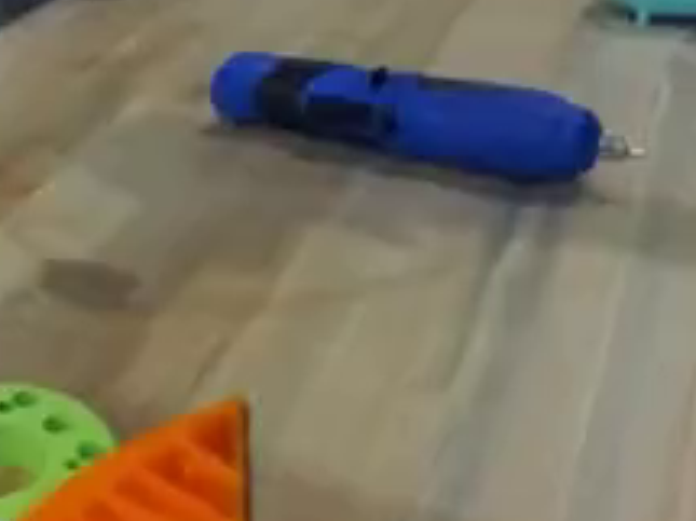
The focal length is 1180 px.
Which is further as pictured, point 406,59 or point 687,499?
point 406,59

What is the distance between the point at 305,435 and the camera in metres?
0.436

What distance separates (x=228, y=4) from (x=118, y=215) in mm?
293

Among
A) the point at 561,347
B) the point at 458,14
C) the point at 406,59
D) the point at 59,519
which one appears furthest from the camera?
the point at 458,14

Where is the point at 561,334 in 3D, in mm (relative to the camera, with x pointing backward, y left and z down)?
(-508, -90, 32)

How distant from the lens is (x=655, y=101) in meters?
0.730

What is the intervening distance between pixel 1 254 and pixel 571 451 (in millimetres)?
262

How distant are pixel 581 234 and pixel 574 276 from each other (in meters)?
0.039

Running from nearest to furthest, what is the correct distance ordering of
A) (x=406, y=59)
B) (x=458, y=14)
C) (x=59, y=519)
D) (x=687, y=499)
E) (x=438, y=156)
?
(x=59, y=519)
(x=687, y=499)
(x=438, y=156)
(x=406, y=59)
(x=458, y=14)

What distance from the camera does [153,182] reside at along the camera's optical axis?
1.938ft

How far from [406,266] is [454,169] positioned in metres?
0.102

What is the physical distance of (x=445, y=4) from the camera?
33.33 inches

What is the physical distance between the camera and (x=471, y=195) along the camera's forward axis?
610 mm

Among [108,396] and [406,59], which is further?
[406,59]

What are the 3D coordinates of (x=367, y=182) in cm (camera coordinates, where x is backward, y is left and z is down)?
(-61.1, -0.9, -3.9)

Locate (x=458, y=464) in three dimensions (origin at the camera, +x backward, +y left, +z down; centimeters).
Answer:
(-43.0, -4.0, 7.5)

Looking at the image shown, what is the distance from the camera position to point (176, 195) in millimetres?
583

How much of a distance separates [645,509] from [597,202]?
0.228 meters

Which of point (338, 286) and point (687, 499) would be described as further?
point (338, 286)

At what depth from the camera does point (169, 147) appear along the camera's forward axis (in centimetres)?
62.7

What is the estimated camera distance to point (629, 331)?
515 mm

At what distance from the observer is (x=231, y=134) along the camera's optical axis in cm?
64.5

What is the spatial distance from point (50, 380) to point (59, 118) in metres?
0.237
